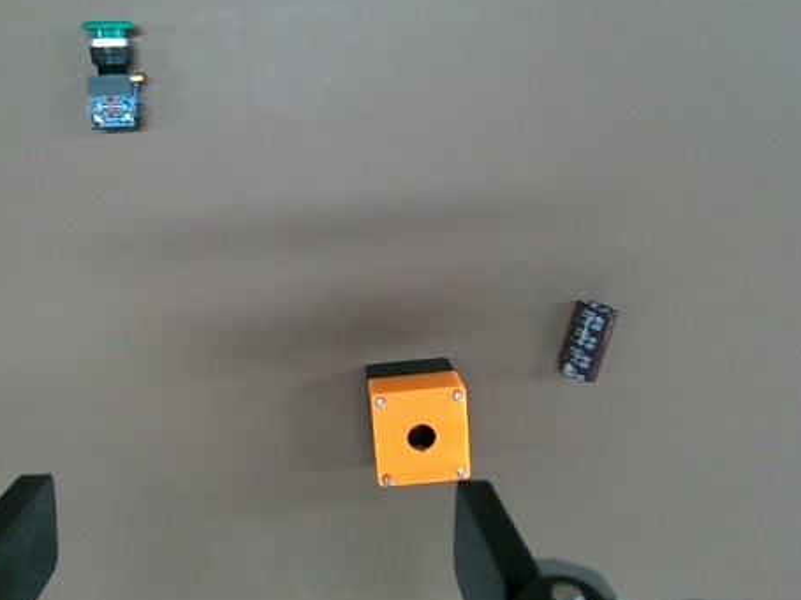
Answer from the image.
**I'd like the distance from the camera to the orange box at (418, 396).**
51.8 cm

**Tell me the width of the orange box at (418, 396) in the real world.**
7.3 cm

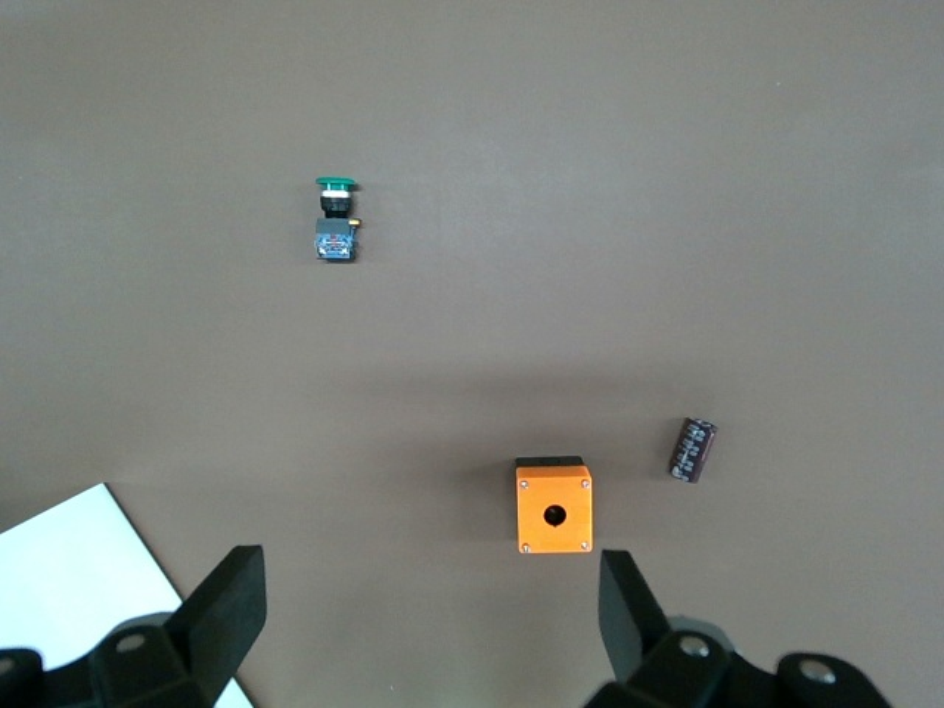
**I'd like the distance from the camera to the orange box at (555, 486).**
55.2 cm

